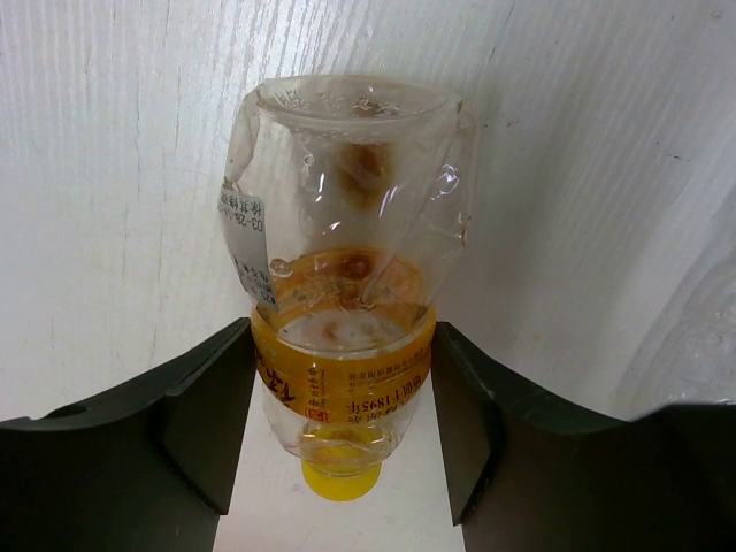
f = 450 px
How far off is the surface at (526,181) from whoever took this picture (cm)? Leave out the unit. 14.6
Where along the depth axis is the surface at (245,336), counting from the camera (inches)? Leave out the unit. 4.9
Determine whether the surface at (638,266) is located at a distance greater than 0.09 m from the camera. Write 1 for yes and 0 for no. 1
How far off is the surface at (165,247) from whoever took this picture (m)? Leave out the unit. 0.173
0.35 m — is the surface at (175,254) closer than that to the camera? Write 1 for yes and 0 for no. 1
